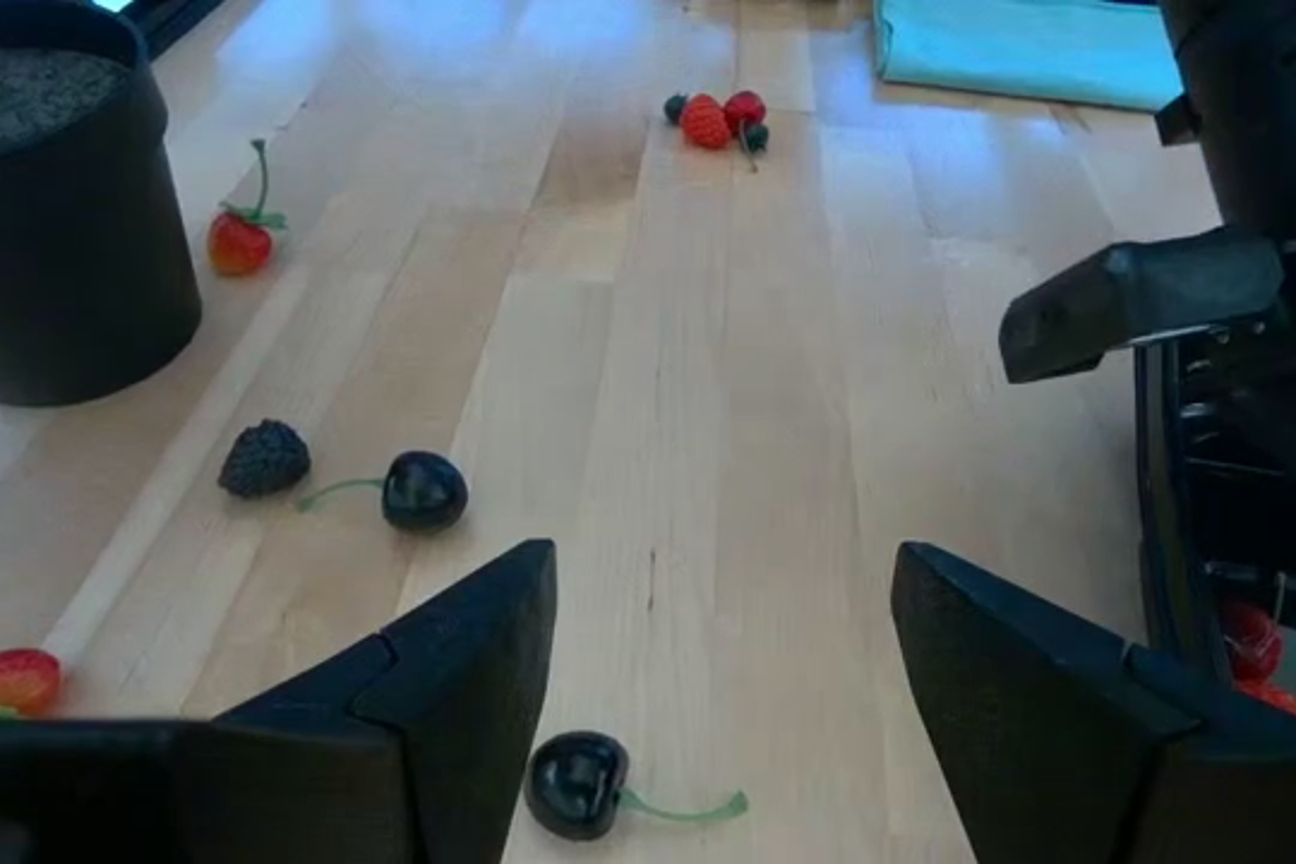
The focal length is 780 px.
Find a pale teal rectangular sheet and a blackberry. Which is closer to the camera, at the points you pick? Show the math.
Pale teal rectangular sheet: pixel (1014, 56), depth ≈ 46.9 cm
Blackberry: pixel (260, 457), depth ≈ 24.0 cm
Comparison: 24.0 < 46.9
Answer: blackberry
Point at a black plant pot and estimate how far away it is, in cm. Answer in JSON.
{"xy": [30, 229], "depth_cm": 21.7}
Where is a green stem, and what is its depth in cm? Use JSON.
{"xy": [694, 812], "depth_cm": 19.4}
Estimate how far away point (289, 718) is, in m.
0.060
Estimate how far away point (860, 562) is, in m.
0.245
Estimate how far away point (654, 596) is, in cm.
23.3
